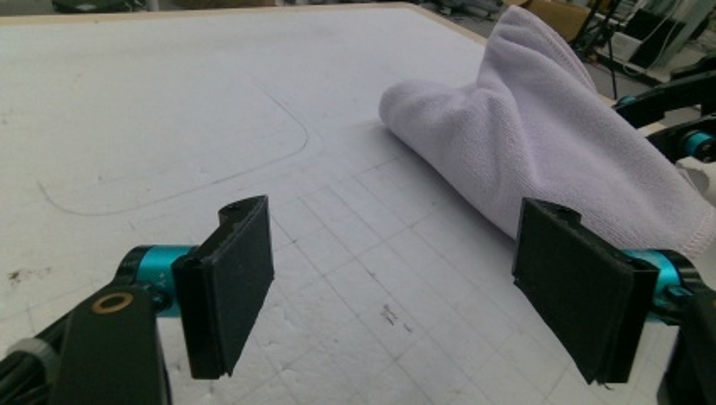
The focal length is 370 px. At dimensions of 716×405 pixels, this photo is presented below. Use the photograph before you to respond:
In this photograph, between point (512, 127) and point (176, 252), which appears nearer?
point (176, 252)

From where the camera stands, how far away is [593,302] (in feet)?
0.241

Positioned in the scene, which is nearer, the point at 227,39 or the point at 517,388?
the point at 517,388

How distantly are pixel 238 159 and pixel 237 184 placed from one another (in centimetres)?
2.3

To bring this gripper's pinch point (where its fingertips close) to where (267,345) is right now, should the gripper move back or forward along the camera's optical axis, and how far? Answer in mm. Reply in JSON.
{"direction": "forward", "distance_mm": 25}

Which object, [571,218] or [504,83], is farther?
[504,83]

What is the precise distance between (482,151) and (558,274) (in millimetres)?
127

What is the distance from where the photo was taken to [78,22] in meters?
0.301

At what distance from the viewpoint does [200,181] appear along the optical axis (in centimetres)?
19.5

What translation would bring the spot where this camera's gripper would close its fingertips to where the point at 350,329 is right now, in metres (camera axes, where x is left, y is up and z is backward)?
(0.013, -0.045, -0.037)

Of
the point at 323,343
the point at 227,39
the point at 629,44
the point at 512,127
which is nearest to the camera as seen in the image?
the point at 323,343

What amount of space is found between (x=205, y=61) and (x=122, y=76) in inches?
2.48

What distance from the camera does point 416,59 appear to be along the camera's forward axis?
389mm

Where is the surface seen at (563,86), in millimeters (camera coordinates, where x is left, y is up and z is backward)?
(-113, 64, -201)

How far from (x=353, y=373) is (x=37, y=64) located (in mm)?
286

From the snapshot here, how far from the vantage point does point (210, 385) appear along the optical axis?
0.125m

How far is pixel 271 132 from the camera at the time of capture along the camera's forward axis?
24.0 centimetres

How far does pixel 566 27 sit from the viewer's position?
239.8 centimetres

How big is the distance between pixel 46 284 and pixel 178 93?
156mm

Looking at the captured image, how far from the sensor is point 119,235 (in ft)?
0.528

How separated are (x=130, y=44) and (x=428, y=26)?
1.179 ft

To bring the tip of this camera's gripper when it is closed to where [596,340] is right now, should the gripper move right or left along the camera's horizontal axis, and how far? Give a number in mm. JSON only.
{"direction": "right", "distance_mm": 38}

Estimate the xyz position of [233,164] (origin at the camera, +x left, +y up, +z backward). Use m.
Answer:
(0.071, 0.022, -0.210)

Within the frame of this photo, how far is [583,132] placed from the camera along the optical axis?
0.195 m

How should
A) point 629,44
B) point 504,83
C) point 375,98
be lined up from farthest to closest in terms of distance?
point 629,44 → point 375,98 → point 504,83

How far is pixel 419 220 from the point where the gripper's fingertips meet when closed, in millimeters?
97

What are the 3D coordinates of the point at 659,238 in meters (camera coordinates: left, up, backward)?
(-0.141, -0.017, -0.170)
